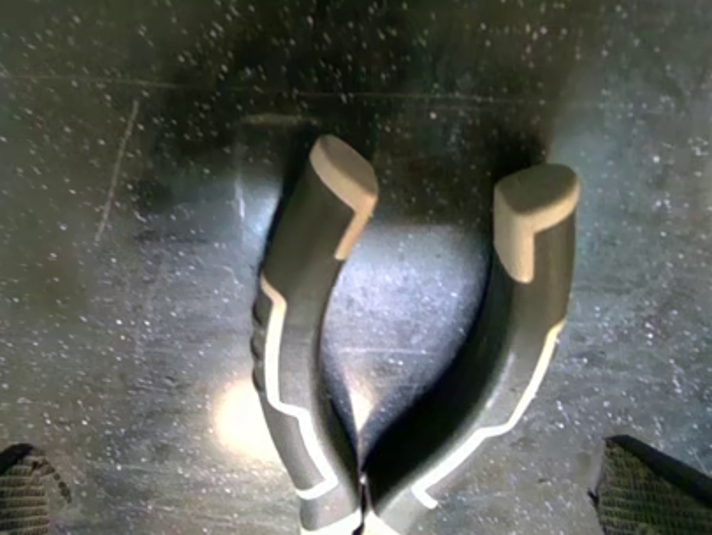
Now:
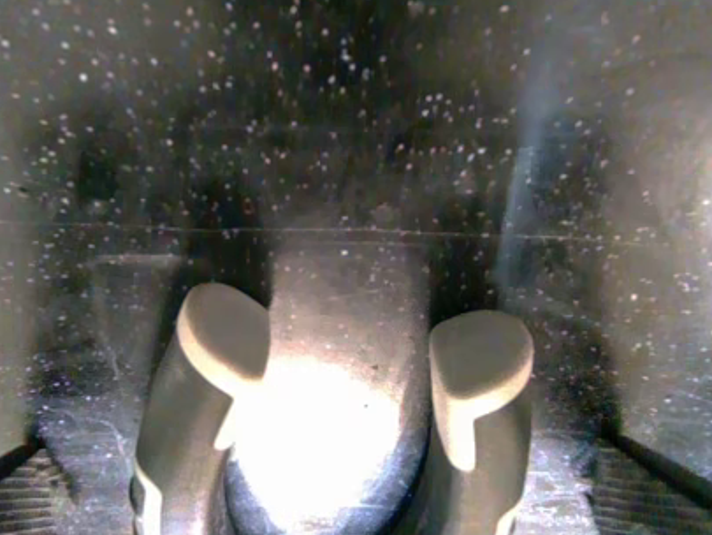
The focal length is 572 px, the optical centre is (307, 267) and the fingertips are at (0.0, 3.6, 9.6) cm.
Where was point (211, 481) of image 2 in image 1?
[324, 296]
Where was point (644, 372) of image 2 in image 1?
[662, 228]
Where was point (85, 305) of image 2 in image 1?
[226, 159]
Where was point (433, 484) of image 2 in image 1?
[491, 316]
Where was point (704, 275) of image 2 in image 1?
out of view
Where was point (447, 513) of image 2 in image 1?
[506, 329]
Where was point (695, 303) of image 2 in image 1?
[704, 166]
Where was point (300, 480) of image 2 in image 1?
[378, 329]
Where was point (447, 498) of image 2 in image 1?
[507, 316]
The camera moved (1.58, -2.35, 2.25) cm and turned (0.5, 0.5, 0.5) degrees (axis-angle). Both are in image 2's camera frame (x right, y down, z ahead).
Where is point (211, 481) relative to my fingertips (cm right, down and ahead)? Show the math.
Match in image 1: (324, 296)
Lens distortion: small
With the camera's turn undone = (324, 296) rotated by (-0.5, -0.5, -0.5) degrees = (319, 301)
Shift in y = 301 - 481 = -180 px
Pixels from centre = 301 - 267 = 34 px
Depth = (focal length * move down - pixels from centre * move ahead) / shift = (572 * (-2.35) - 34 * 2.25) / (-180) = (-1344.2 - 76.5) / (-180) = -1420.7 / (-180) = 7.9 cm
Right of the camera = (x - centre x) * depth / focal length = (211 - 307) * 7.9 / 572 = -1.3 cm
Down from the camera = (y - centre y) * depth / focal length = (481 - 267) * 7.9 / 572 = 3.0 cm
From the fingertips = (right, down, depth) - fingertips = (-1.3, 3.0, 7.9) - (0.0, 3.6, 9.6) = (-1.3, -0.6, -1.7) cm
Would closing now pinch that exact spot? maybe
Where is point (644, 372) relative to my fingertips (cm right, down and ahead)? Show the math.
Match in image 1: (662, 228)
Lens distortion: small
With the camera's turn undone = (662, 228) rotated by (-0.5, -0.5, -0.5) degrees = (655, 230)
Shift in y = 230 - 372 = -142 px
Pixels from centre = 230 - 267 = -37 px
Depth = (focal length * move down - pixels from centre * move ahead) / shift = (572 * (-2.35) - (-37) * 2.25) / (-142) = (-1344.2 - (-83.25)) / (-142) = -1260.95 / (-142) = 8.9 cm
Right of the camera = (x - centre x) * depth / focal length = (644 - 307) * 8.9 / 572 = 5.2 cm
Down from the camera = (y - centre y) * depth / focal length = (372 - 267) * 8.9 / 572 = 1.6 cm
From the fingertips = (right, down, depth) - fingertips = (5.2, 1.6, 8.9) - (0.0, 3.6, 9.6) = (5.2, -2.0, -0.7) cm
Would closing now pinch that exact spot? no
